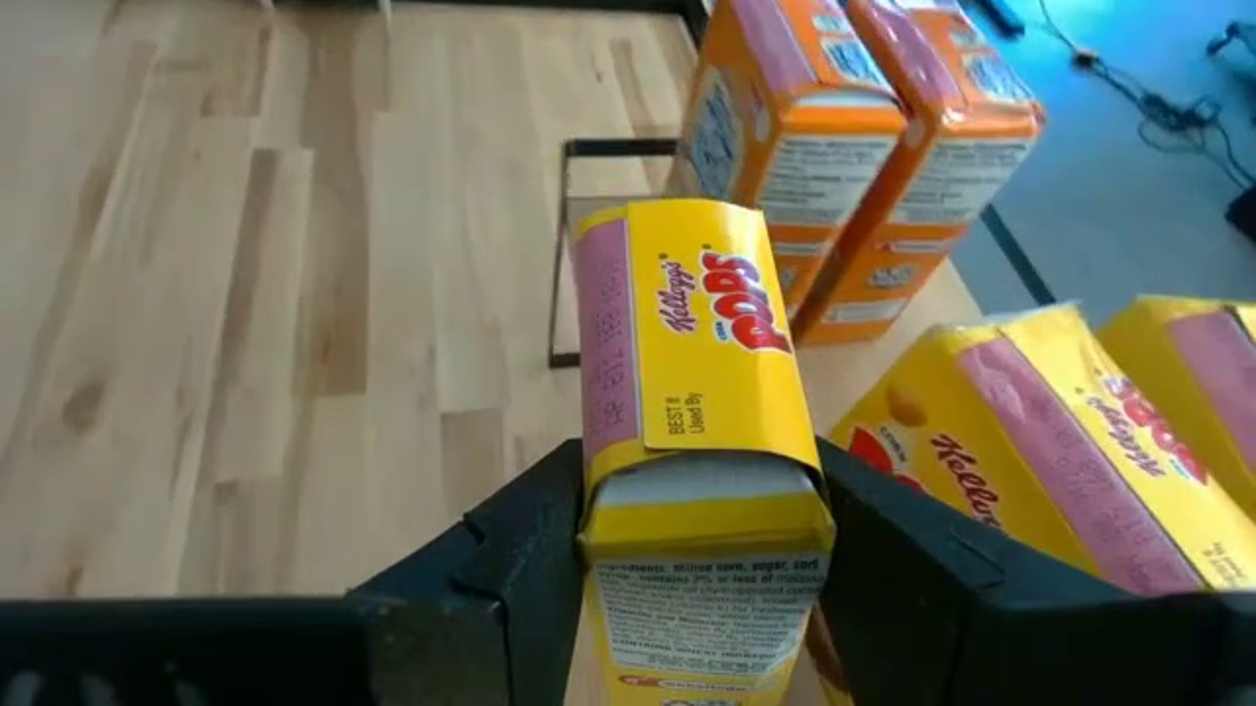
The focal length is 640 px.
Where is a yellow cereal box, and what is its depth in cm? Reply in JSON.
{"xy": [709, 522], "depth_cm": 8.7}
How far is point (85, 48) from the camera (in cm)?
52.4
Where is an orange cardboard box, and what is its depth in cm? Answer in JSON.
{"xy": [795, 120], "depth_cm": 17.5}
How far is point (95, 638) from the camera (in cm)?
3.5
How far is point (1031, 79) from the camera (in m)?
2.529
